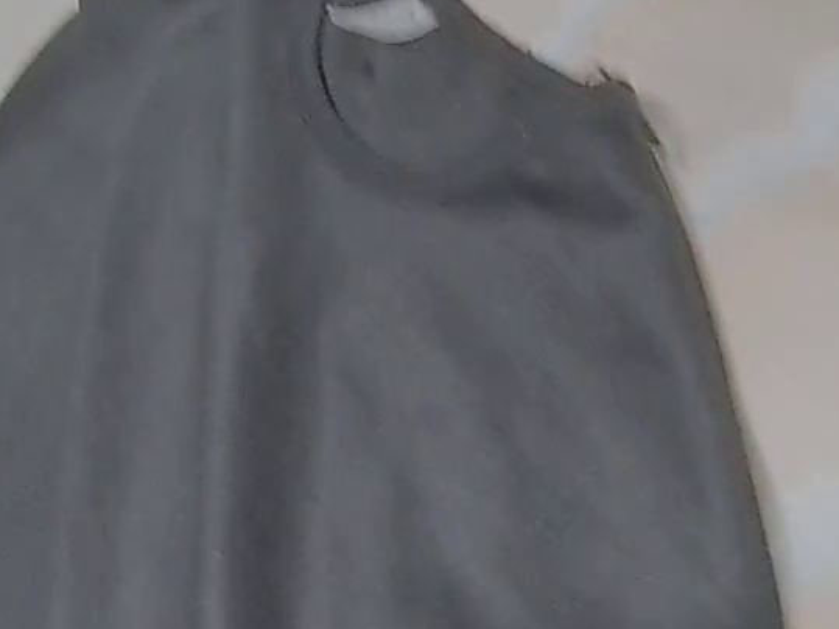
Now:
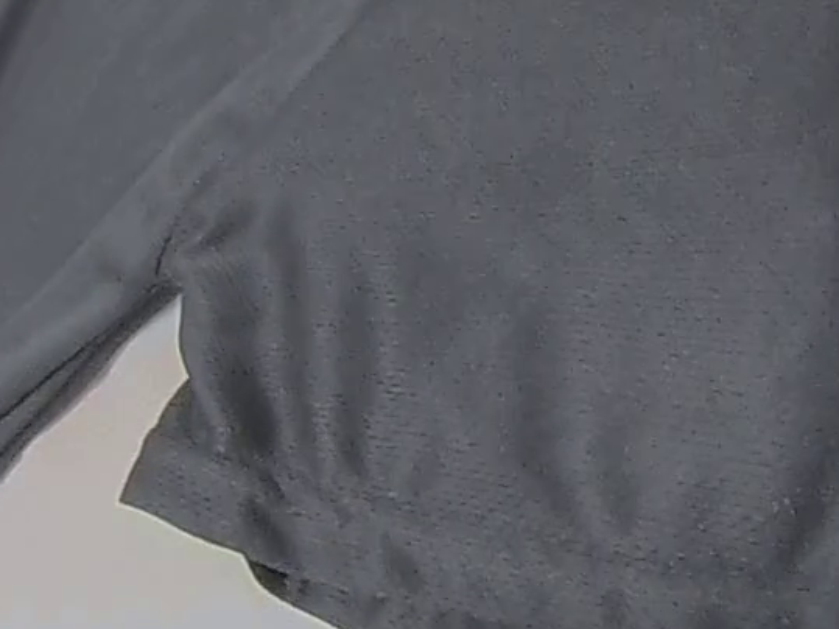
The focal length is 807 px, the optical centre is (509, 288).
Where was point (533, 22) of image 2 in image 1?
[316, 595]
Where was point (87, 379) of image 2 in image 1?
out of view
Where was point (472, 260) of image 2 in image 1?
out of view
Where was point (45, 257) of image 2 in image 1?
out of view
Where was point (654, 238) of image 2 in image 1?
out of view
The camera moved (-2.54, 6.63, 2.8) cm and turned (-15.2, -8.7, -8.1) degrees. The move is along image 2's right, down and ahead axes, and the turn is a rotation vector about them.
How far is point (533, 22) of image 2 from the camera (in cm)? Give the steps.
In image 1: (316, 595)
Lens distortion: too large to triangulate
Depth ≈ 15.1 cm
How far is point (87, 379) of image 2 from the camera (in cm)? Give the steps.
In image 1: out of view, so can't triangulate
Depth ≈ 20.9 cm
